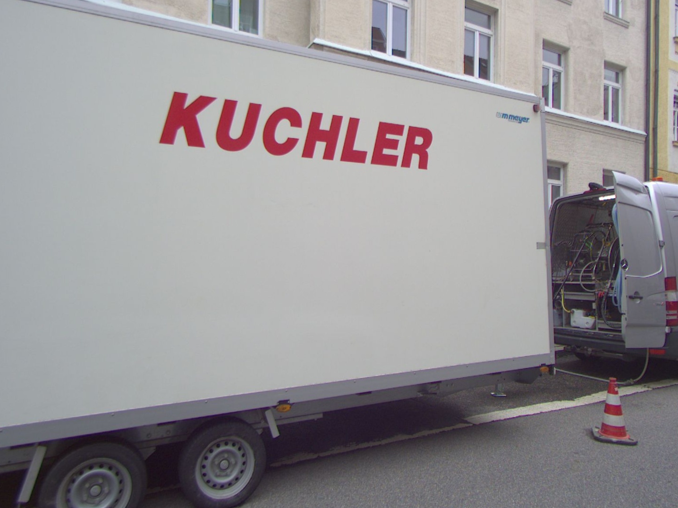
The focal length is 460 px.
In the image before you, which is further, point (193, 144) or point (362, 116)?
point (362, 116)

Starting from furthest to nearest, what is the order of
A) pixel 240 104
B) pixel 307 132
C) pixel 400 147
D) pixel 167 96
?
1. pixel 400 147
2. pixel 307 132
3. pixel 240 104
4. pixel 167 96

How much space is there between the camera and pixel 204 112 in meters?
2.85

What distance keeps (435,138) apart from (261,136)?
140 cm

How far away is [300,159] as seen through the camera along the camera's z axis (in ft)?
10.2

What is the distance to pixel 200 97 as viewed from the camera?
285 centimetres

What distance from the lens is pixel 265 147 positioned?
118 inches

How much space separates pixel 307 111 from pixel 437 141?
1.10 meters

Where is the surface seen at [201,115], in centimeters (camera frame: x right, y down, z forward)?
(-84, -82, 285)

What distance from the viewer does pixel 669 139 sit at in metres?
17.3

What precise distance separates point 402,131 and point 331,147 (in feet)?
2.10

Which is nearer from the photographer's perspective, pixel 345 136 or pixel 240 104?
pixel 240 104

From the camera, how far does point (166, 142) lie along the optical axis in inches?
108

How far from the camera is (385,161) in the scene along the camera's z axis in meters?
3.40

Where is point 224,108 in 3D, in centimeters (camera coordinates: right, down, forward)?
(-72, -88, 292)

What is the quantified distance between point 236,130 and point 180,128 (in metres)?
0.34

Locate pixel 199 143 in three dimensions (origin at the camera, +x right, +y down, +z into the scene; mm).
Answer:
(-843, -644, 2830)

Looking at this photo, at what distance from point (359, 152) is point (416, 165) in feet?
1.62

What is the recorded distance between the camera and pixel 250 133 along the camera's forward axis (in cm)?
296

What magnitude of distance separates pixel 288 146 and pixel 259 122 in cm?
24

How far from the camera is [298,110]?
10.2 ft

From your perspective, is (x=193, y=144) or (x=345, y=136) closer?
(x=193, y=144)

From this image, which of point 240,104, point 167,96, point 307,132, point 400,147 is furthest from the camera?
point 400,147
